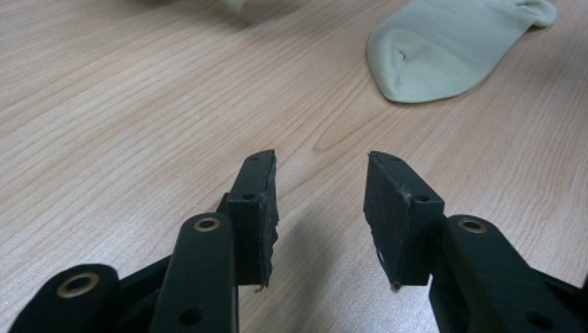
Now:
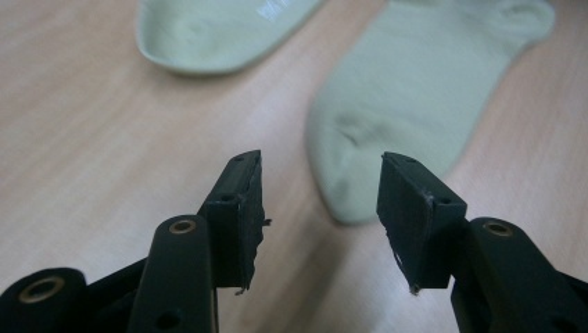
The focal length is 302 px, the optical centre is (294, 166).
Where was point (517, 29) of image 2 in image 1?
[528, 16]
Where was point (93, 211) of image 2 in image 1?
[202, 66]
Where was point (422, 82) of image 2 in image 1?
[455, 34]
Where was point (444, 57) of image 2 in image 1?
[472, 23]
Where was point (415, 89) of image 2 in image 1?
[450, 37]
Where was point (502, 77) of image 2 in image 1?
[517, 41]
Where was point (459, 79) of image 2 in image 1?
[484, 37]
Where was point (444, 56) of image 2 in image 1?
[472, 22]
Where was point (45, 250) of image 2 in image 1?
[164, 82]
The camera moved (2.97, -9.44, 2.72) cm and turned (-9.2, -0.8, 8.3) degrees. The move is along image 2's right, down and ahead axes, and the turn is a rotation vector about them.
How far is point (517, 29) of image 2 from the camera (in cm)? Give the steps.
Match in image 1: (528, 16)
Lens distortion: small
Corrected for the turn = (528, 16) rotated by (9.2, 0.8, -8.3) degrees = (531, -91)
Parallax in y = -91 - 29 = -120 px
Pixels from centre = -91 - 166 = -257 px
Depth = (focal length * move down - pixels from centre * move ahead) / parallax = (302 * (-9.44) - (-257) * 2.72) / (-120) = (-2850.88 - (-699.04)) / (-120) = -2151.84 / (-120) = 17.9 cm
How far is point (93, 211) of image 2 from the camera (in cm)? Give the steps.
Match in image 1: (202, 66)
Lens distortion: small
Corrected for the turn = (202, 66) rotated by (9.2, 0.8, -8.3) degrees = (183, 25)
Parallax in y = 25 - 211 = -186 px
Pixels from centre = 25 - 166 = -141 px
Depth = (focal length * move down - pixels from centre * move ahead) / parallax = (302 * (-9.44) - (-141) * 2.72) / (-186) = (-2850.88 - (-383.52)) / (-186) = -2467.36 / (-186) = 13.3 cm
